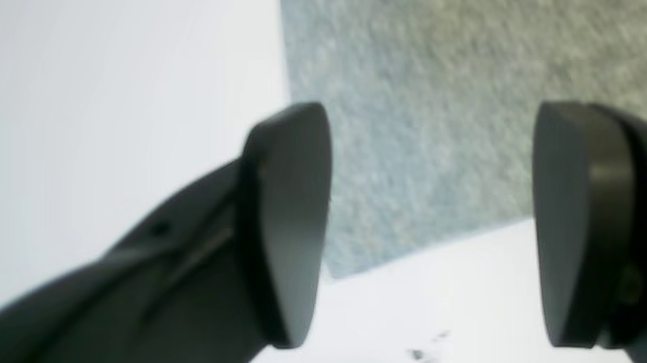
Query: the depth at the surface at (108,148)?
Result: I'd estimate 321 mm.
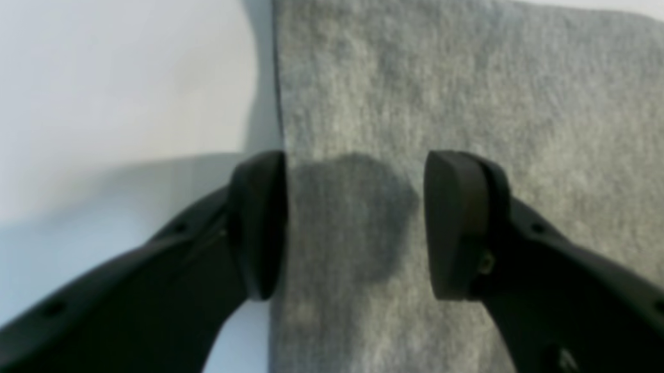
Query: the depth at the surface at (307,240)?
Result: I'd estimate 123 mm.
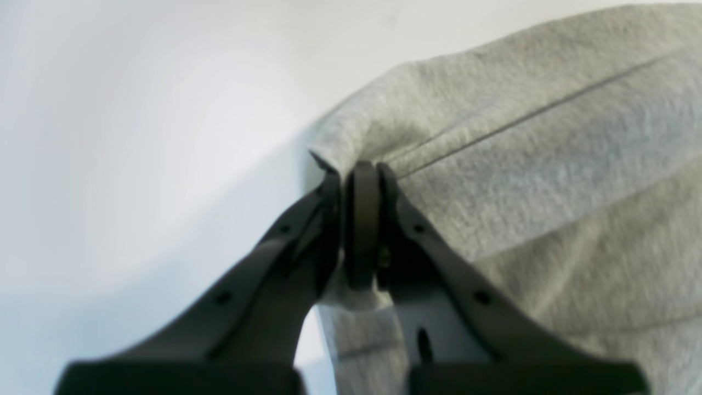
Query: the depth at the T-shirt seen at (548,165)?
Result: I'd estimate 140 mm.
